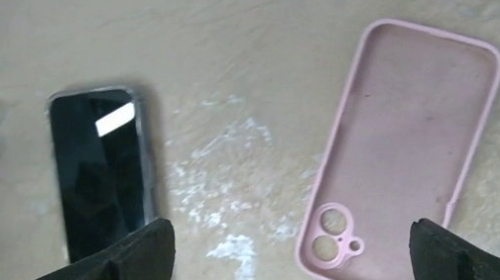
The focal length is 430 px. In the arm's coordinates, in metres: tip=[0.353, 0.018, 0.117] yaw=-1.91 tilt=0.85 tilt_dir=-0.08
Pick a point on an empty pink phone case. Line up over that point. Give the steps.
Empty pink phone case: pixel (408, 148)
Going straight down, the gripper lands at: (346, 195)
Gap right in the picture ≈ 0.036 m
Gap up in the picture ≈ 0.028 m
Picture right, in the arm's axes = (cos(yaw), sin(yaw)) = (cos(-1.91), sin(-1.91)) = (-0.333, -0.943)
Picture up, in the arm's axes = (-sin(yaw), cos(yaw)) = (0.943, -0.333)
Move = gap right * picture right + gap up * picture up = 0.036 * (-0.333, -0.943) + 0.028 * (0.943, -0.333) = (0.014, -0.043) m
New position = tip + move = (0.353, 0.018) + (0.014, -0.043) = (0.367, -0.025) m
Length of the move = sqrt(0.014^2 + (-0.043)^2) = 0.045 m
Lined up already (within 0.02 m)? 0.045 >= 0.02, so no
